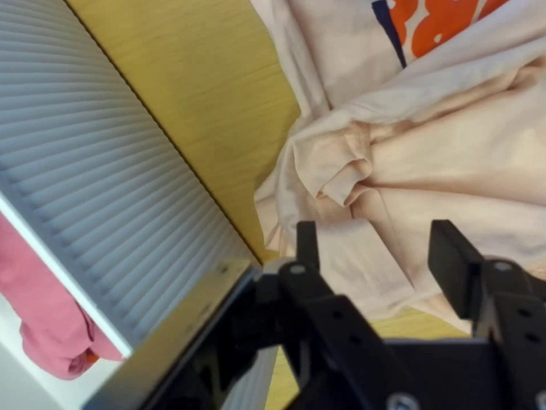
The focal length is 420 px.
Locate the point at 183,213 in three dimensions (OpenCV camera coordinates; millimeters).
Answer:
(-55, 5, 265)

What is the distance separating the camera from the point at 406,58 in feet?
0.813

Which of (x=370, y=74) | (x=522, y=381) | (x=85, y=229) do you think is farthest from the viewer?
(x=370, y=74)

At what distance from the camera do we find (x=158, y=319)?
19.4 centimetres

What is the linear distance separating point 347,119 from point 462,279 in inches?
5.36

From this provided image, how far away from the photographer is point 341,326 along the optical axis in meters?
0.092

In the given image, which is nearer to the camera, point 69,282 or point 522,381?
point 522,381

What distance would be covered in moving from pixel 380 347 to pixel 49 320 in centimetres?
26.5

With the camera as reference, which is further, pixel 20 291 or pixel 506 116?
pixel 20 291

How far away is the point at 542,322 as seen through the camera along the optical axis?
0.090 m

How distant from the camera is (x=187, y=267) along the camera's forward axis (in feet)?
0.773

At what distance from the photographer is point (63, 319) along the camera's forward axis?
0.935 ft

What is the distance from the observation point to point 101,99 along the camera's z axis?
0.264 metres

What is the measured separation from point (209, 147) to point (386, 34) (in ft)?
0.473

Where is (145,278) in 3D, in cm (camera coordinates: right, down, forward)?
(-6.0, 3.5, 20.4)

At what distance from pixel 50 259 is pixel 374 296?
0.561 feet

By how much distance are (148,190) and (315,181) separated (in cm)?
10.2

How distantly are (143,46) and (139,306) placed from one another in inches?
7.57

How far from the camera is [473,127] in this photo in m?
0.244

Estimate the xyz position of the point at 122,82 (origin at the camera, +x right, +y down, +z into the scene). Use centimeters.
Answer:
(-10.4, -8.5, 30.1)

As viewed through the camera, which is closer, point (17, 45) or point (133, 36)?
point (17, 45)

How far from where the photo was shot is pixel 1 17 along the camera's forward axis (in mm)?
227

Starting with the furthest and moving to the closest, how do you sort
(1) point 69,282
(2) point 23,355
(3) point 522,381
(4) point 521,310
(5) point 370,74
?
(2) point 23,355 → (5) point 370,74 → (1) point 69,282 → (4) point 521,310 → (3) point 522,381
